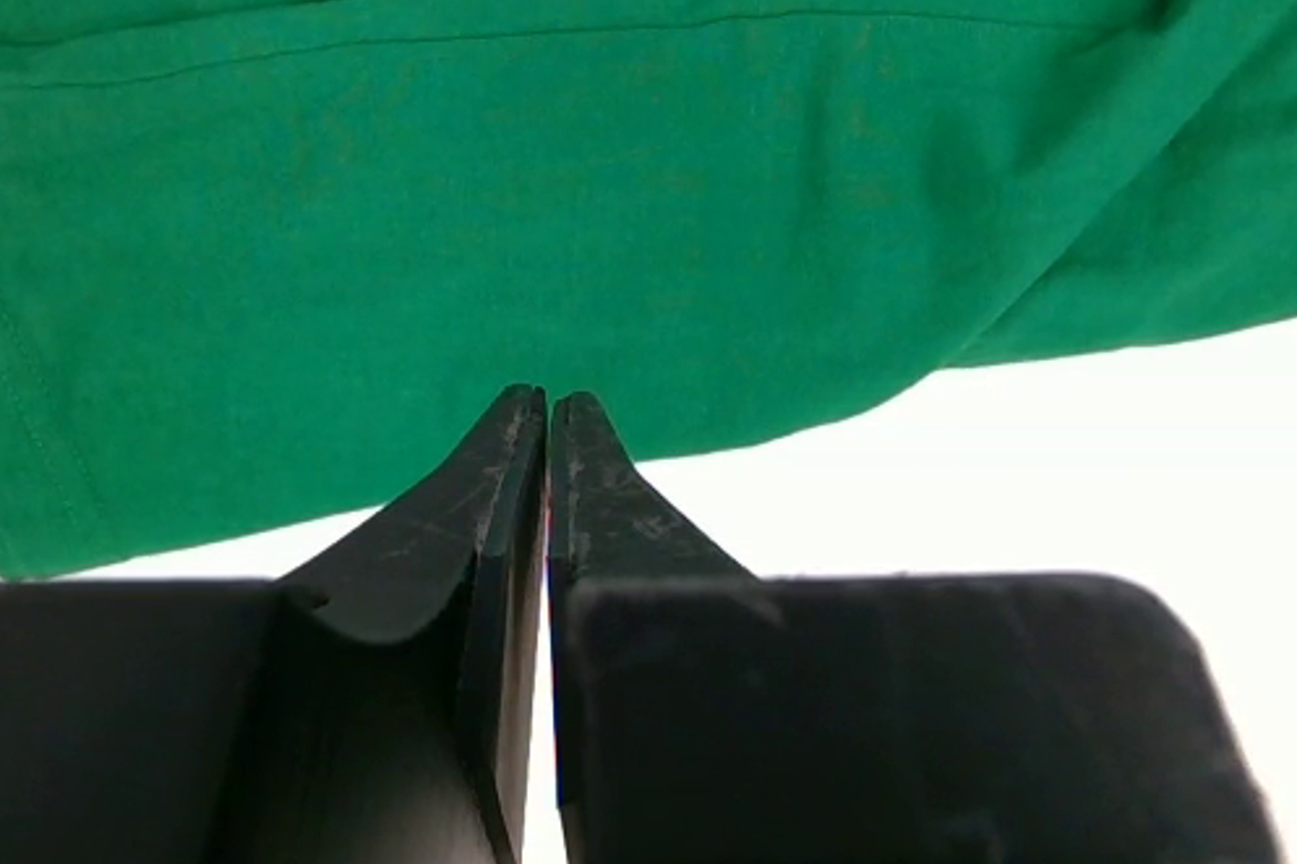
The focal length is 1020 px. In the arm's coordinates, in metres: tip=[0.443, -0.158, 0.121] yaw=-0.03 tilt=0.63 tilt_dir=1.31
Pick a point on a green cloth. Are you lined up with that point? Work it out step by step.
Green cloth: at (732, 100)
Spot straight below the gripper: (499, 245)
Offset right in the image ≈ 0.054 m
Offset up in the image ≈ 0.033 m
Image right, in the arm's axes = (cos(yaw), sin(yaw)) = (cos(-0.03), sin(-0.03)) = (1.000, -0.030)
Image up, in the arm's axes = (-sin(yaw), cos(yaw)) = (0.030, 1.000)
Move = offset right · image right + offset up · image up = 0.054 · (1.000, -0.030) + 0.033 · (0.030, 1.000) = (0.055, 0.031) m
New position = tip + move = (0.443, -0.158) + (0.055, 0.031) = (0.498, -0.127) m
Length of the move = √(0.055² + 0.031²) = 0.063 m
Lined up (within 0.02 m)? 0.063 ≥ 0.02, so no
